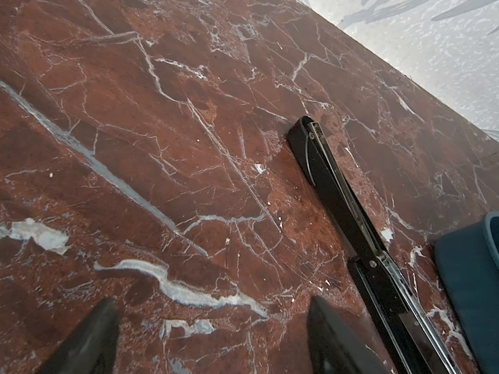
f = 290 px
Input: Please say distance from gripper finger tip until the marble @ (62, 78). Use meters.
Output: 0.199 m.
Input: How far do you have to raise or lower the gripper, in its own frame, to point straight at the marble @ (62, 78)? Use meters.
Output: Up: 0.034 m.
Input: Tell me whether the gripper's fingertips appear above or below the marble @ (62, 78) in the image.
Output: Below.
